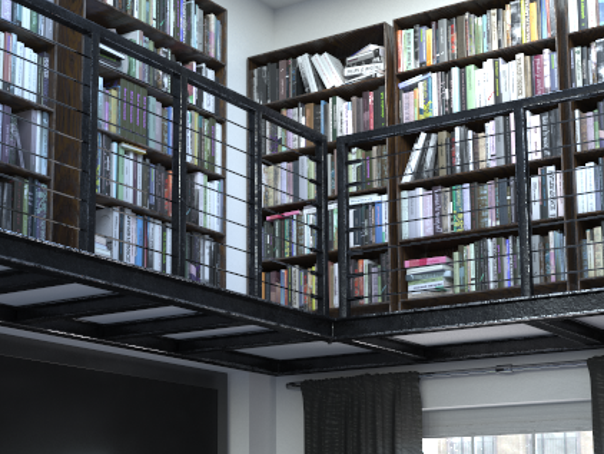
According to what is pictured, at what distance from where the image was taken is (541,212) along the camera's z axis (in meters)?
5.88

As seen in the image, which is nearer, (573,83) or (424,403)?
(573,83)

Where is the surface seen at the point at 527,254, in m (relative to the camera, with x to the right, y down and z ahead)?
(0.90, 0.11, 5.14)

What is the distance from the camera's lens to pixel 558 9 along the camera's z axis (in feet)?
19.9

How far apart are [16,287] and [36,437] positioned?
3.98ft

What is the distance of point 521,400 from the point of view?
6.02 meters

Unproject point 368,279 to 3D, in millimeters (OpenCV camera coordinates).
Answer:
(329, 264, 6306)

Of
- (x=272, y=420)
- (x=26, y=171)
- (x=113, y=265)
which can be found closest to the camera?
(x=113, y=265)

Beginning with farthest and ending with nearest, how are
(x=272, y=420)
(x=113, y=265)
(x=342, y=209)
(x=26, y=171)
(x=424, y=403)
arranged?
(x=272, y=420)
(x=424, y=403)
(x=342, y=209)
(x=26, y=171)
(x=113, y=265)

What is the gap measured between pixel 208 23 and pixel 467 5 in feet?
4.17

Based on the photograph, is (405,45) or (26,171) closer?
(26,171)

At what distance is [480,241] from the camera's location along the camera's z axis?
19.7ft

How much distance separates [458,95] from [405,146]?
38cm

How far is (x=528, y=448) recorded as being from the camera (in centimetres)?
610

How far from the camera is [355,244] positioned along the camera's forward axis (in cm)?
636

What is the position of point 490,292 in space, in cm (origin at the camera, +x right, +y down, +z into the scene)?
(88, 31, 595)

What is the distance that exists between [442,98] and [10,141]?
7.46ft

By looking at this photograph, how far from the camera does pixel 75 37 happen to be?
5.41m

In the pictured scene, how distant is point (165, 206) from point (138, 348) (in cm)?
66

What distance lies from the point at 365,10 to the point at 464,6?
2.55ft

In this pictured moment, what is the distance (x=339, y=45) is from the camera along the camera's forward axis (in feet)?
22.3

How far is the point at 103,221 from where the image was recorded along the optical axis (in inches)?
215

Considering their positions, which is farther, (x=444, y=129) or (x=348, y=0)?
(x=348, y=0)
